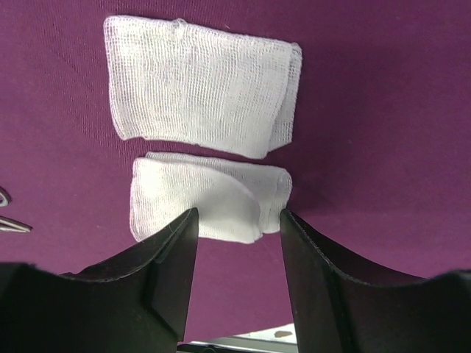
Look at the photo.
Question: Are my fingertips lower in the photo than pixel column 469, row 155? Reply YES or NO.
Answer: YES

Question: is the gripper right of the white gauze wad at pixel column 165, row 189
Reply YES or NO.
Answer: YES

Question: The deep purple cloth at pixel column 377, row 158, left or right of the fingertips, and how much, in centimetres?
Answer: 5.7 centimetres right

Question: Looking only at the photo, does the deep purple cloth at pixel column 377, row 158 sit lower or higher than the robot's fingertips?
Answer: higher

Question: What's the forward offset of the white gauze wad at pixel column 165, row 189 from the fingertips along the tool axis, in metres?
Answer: roughly 0.008 metres

